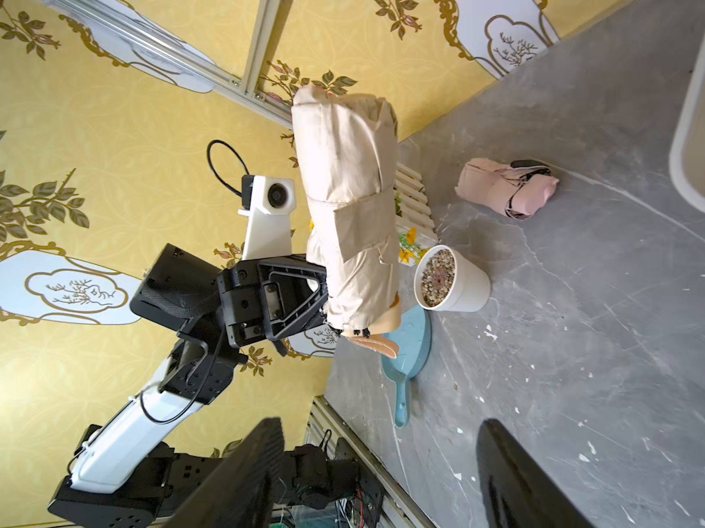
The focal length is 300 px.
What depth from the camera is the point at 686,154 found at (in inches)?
6.95

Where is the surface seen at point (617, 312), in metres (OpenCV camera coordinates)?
(0.279, 0.047, 0.291)

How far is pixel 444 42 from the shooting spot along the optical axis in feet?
1.68

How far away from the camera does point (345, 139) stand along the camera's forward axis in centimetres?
16.6

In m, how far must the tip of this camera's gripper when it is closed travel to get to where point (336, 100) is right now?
0.15

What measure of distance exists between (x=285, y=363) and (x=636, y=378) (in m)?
0.75

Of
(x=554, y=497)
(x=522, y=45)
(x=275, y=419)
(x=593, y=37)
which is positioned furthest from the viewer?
(x=522, y=45)

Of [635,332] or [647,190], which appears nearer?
[635,332]

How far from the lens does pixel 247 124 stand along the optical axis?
2.607 feet

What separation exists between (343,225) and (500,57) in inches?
20.70

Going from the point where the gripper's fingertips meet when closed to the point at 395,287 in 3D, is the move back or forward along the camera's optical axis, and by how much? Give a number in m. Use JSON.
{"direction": "forward", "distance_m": 0.123}

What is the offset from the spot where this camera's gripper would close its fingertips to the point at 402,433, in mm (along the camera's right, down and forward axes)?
(82, 230, 427)

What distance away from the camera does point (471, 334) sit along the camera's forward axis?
1.467ft

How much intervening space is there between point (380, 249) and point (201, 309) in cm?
21.8

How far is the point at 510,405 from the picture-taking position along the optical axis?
0.37 meters

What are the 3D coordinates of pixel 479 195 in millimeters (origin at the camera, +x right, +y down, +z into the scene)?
(196, -98, 444)

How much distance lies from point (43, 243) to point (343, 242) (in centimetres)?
79.0

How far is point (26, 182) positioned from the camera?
25.40 inches

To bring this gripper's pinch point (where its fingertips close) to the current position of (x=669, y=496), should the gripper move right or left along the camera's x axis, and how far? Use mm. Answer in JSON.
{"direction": "right", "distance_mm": 257}

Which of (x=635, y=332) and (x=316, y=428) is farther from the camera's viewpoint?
(x=316, y=428)

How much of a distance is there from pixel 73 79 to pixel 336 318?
82.2 cm

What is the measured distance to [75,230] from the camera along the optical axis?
2.222ft

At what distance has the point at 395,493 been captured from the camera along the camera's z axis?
49.1 cm

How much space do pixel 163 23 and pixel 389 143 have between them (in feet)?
2.47

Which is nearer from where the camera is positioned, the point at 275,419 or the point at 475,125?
the point at 275,419

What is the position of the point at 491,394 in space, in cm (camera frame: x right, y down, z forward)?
(19.1, 16.6, 39.2)

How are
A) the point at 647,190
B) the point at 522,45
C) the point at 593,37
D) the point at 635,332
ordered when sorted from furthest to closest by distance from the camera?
1. the point at 522,45
2. the point at 593,37
3. the point at 647,190
4. the point at 635,332
